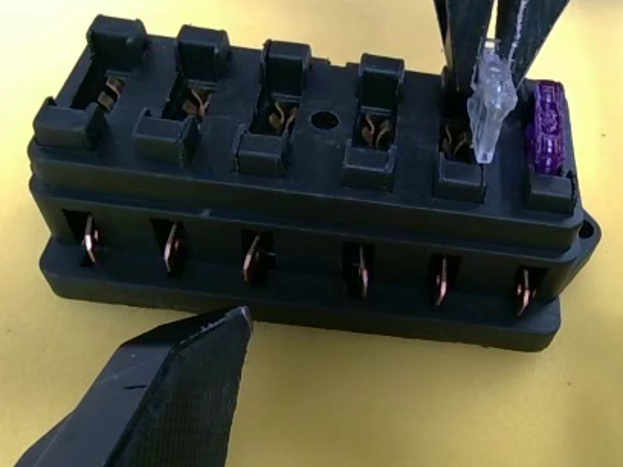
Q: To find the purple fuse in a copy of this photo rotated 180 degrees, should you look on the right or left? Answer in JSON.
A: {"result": "left"}
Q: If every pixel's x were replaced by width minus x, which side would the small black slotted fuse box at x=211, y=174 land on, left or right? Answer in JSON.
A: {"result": "right"}
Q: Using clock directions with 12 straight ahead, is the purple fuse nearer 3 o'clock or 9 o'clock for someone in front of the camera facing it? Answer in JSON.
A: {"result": "9 o'clock"}
